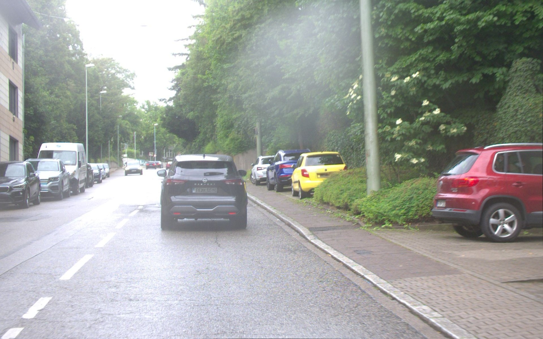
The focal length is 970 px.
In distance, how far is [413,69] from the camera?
20862 millimetres

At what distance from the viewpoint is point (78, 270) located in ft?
43.8

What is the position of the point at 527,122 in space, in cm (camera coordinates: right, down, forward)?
(517, -86, 1944)

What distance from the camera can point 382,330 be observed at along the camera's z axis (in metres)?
8.92

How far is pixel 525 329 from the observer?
8.46 metres

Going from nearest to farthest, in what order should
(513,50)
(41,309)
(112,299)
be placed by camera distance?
(41,309) < (112,299) < (513,50)

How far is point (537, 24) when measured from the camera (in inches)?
834

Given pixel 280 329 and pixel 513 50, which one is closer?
pixel 280 329

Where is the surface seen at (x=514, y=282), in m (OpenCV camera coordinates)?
(2.84, 1.35, 11.24)

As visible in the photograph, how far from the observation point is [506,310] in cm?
946

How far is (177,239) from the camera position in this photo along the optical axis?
18868mm

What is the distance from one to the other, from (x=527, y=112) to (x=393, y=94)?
318 cm

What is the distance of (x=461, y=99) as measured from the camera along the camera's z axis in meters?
25.2

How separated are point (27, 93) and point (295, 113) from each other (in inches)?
537

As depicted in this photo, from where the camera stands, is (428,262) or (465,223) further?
(465,223)

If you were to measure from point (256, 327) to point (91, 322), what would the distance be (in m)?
1.60

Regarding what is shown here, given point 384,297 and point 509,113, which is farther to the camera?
point 509,113

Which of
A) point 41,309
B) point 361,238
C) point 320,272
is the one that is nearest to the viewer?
point 41,309

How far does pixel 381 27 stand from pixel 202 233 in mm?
6030

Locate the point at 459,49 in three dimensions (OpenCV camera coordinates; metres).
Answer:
(4.14, -2.54, 21.16)

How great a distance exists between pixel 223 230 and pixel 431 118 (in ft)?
21.1

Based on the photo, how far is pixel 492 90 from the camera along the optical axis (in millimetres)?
21166

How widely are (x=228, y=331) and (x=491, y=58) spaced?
14.5 meters
